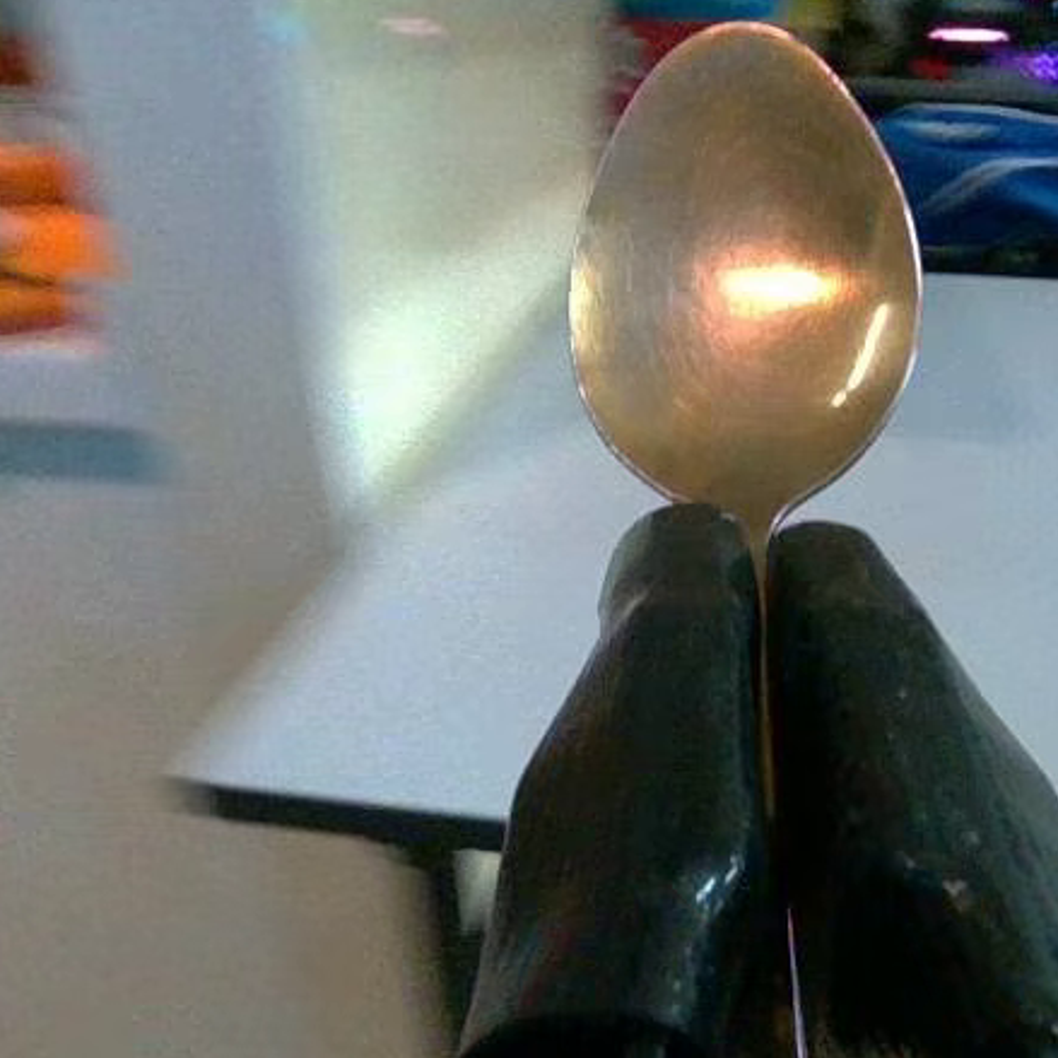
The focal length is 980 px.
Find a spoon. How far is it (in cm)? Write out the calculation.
Pixel: (745, 275)
Edge pixels: (609, 445), (868, 124)
Span in pixels = √((868 - 609)² + (445 - 124)²) = 412 px
Actual span ≈ 5.0 cm
Distance from the camera = focal length × actual span / span in pixels = 980 × 5.0 / 412 = 11.9 cm
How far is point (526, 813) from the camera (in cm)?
6.4
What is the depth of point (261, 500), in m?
0.41
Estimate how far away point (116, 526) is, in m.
0.44
